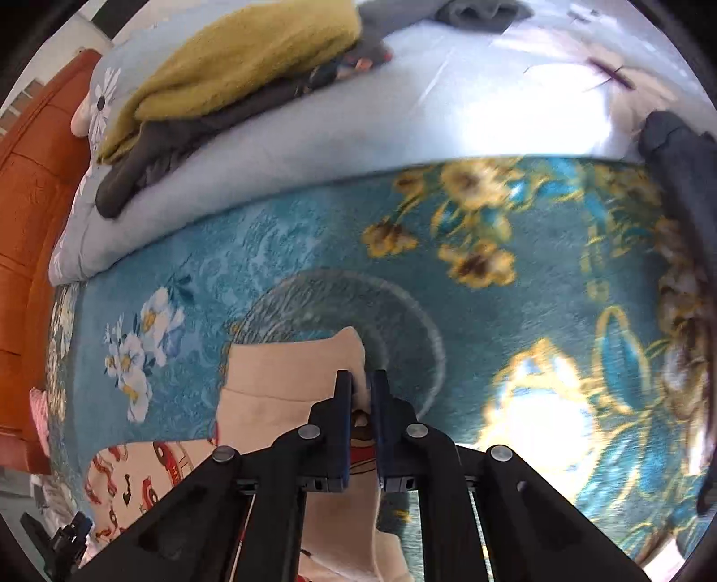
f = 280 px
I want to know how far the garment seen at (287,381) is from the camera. Depth: 15.6 centimeters.
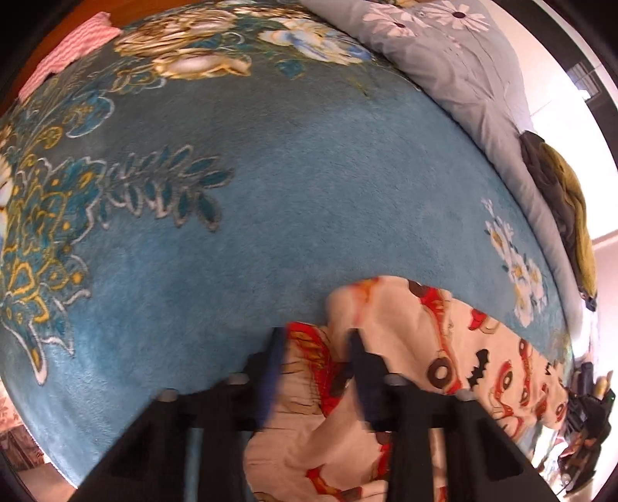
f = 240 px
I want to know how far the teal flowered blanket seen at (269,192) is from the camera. Depth: 15.5 centimeters.
